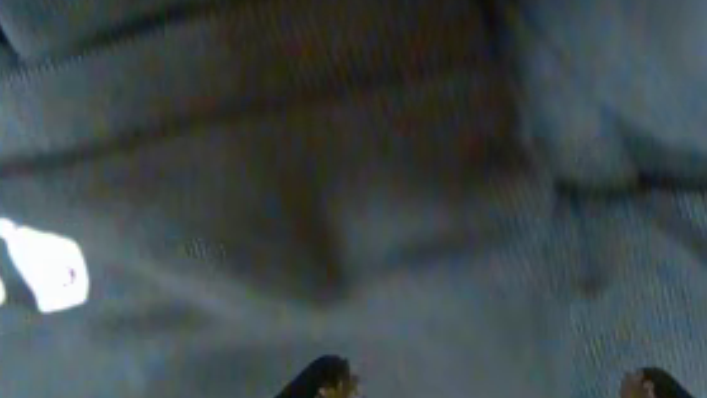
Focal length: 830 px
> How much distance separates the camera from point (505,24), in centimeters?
13 centimeters
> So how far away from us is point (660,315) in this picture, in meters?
0.13 meters
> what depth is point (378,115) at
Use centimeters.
13 centimeters
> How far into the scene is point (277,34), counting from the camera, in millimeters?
133 millimeters
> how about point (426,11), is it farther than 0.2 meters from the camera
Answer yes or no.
no
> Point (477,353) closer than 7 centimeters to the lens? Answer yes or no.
no
